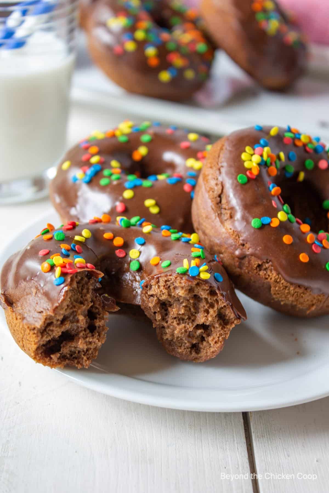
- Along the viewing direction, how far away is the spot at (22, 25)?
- 17.7 in.
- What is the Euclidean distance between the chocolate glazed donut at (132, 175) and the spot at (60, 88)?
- 3.8 in.
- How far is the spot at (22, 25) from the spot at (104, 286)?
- 6.9 in.
